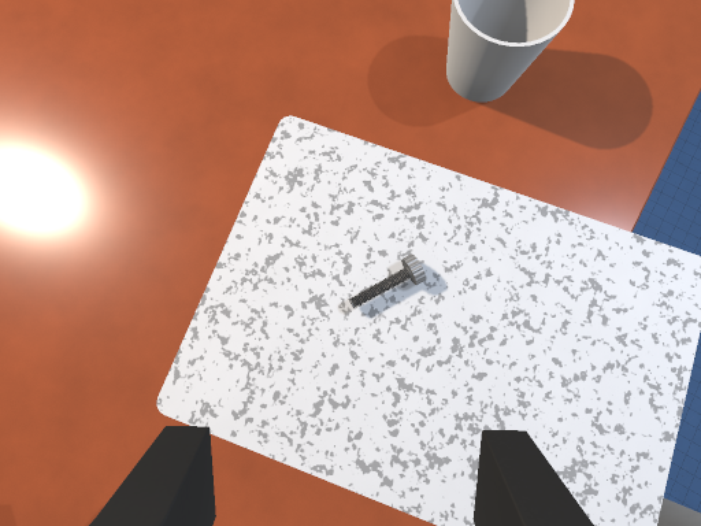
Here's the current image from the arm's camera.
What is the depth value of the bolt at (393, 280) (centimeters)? 38.4 cm, roughly.
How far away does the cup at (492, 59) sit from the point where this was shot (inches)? Looks like 14.2 in.
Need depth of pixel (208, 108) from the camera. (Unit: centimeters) Close to 43.4 cm.
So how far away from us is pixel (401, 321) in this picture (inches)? Depth: 15.5 in.
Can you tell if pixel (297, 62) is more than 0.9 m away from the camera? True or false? false
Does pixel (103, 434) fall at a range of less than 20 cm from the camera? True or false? false
